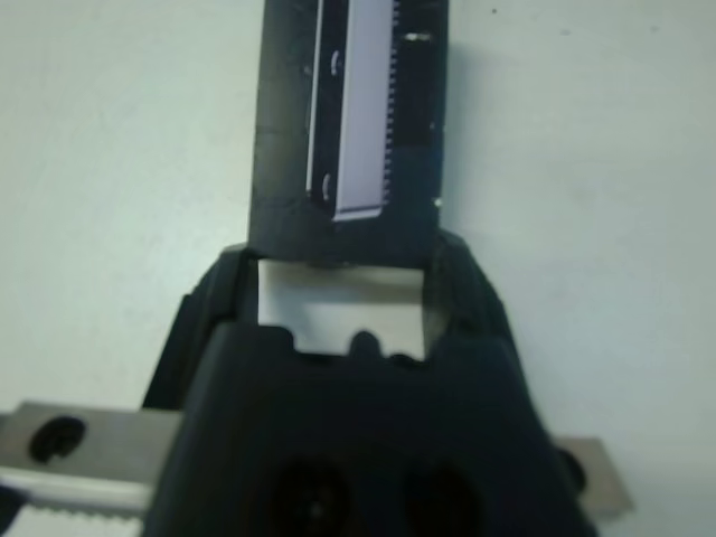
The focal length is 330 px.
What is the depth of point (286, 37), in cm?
10.0
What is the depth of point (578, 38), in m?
0.129
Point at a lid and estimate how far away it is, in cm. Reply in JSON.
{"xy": [348, 123], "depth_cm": 9.6}
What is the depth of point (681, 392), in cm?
9.0
